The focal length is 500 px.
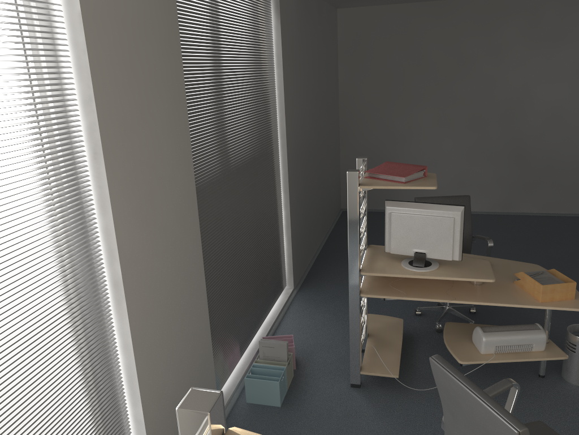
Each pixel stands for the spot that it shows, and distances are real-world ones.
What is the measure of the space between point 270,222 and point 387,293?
1.51 metres

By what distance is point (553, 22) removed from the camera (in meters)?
6.55

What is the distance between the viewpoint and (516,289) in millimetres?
3308

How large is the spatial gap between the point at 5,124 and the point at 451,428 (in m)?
2.07

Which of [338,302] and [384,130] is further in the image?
[384,130]

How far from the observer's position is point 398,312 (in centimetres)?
462

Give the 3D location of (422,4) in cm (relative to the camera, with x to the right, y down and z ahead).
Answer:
(183, -291, 688)

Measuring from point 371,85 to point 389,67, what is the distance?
354 mm

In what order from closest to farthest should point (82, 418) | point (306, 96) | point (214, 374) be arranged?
point (82, 418)
point (214, 374)
point (306, 96)

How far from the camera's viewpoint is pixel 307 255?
5.70m

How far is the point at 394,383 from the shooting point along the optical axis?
3.60 m

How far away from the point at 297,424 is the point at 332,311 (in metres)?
1.58

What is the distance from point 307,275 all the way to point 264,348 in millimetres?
1975

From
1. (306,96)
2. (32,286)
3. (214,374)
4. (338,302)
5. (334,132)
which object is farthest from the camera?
(334,132)

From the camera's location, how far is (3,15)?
5.27ft

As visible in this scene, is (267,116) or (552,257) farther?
(552,257)

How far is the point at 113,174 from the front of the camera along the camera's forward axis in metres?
2.09

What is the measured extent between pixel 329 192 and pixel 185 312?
446 centimetres

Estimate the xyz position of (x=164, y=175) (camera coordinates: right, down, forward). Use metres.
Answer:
(-0.62, -0.21, 2.51)

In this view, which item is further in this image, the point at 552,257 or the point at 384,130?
the point at 384,130

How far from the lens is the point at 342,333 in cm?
432

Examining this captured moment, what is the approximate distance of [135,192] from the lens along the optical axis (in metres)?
2.26

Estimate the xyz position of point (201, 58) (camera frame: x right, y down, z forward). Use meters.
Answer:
(-0.53, -0.96, 3.04)
